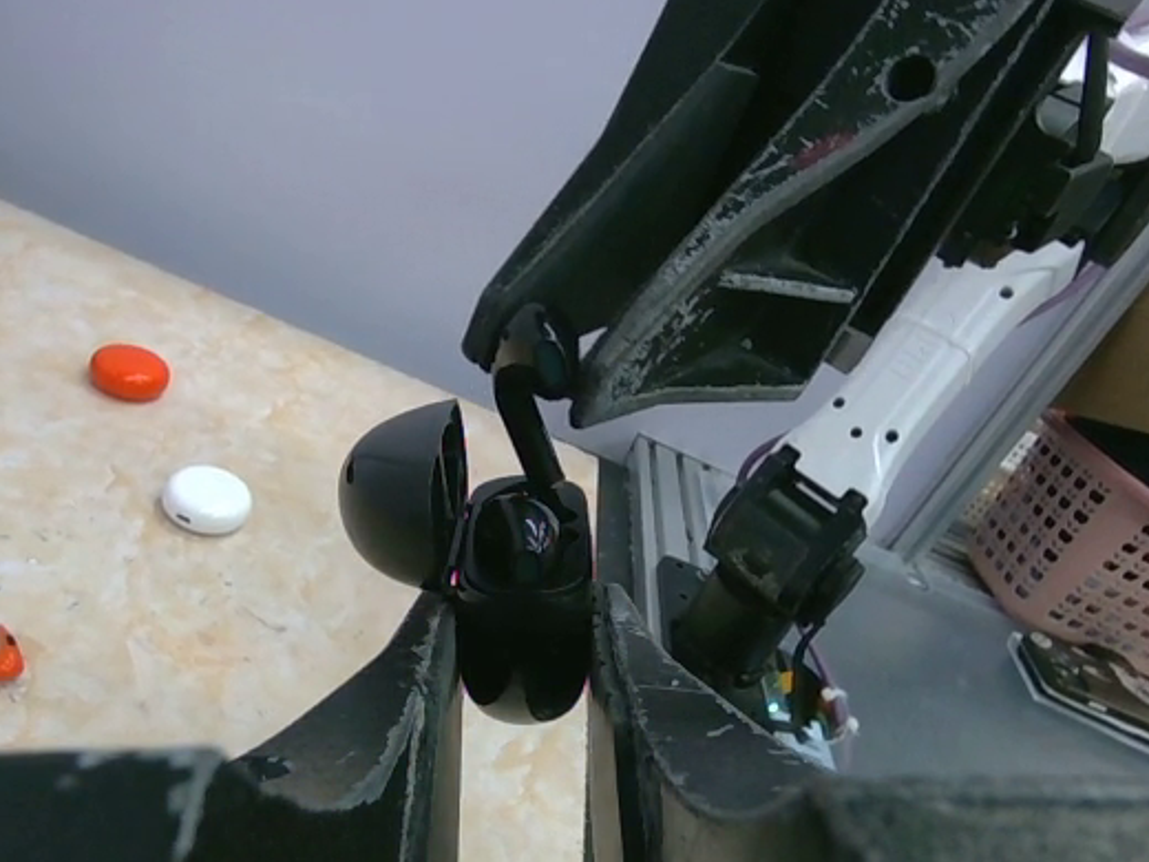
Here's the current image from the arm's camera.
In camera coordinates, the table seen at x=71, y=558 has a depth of 43.5 cm.
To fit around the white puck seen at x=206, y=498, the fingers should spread 4.8 cm.
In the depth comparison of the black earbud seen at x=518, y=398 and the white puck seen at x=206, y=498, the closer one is the black earbud.
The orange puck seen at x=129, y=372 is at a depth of 55.7 cm.
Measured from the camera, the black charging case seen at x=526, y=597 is 12.1 cm away.
